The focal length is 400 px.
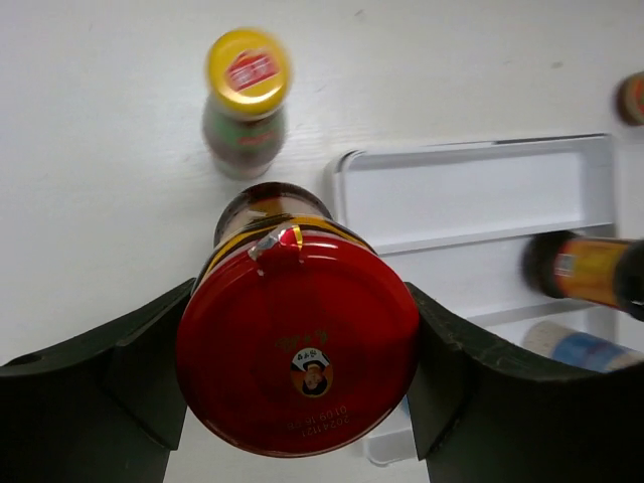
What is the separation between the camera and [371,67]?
0.352 m

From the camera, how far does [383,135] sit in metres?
0.359

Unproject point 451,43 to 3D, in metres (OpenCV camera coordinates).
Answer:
(0.127, -0.188, 0.365)

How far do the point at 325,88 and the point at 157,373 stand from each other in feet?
0.986

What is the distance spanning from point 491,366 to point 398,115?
32.6 centimetres

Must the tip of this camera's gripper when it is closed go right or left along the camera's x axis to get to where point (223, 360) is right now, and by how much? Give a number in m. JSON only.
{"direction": "left", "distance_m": 0.017}

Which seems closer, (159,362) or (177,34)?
(159,362)

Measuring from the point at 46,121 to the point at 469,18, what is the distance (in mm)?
377

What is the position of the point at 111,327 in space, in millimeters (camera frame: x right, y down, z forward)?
(-50, 20, 97)

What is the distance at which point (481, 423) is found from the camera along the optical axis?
70 millimetres

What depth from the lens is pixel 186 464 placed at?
34.7 centimetres

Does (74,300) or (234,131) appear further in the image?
(74,300)

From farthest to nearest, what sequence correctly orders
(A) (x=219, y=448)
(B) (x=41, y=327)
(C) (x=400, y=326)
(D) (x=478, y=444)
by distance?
(A) (x=219, y=448), (B) (x=41, y=327), (C) (x=400, y=326), (D) (x=478, y=444)

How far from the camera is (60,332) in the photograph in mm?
319

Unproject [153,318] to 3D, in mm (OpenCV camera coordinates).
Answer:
(-43, 19, 104)

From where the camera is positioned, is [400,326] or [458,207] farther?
[458,207]

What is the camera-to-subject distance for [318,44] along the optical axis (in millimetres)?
341

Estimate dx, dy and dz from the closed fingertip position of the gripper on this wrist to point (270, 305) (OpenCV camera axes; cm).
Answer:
(-0.5, -0.2, -5.4)

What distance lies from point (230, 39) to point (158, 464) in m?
0.145

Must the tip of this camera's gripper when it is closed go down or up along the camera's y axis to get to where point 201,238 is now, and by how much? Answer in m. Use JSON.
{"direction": "up", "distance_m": 0.022}

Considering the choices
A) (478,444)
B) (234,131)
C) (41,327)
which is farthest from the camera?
(41,327)

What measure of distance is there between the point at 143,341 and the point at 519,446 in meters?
0.082

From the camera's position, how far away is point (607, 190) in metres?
0.373

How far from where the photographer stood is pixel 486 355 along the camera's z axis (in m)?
0.077

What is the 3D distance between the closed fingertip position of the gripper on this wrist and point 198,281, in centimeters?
4.3

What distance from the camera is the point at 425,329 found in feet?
0.343

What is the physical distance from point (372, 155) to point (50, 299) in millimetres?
283
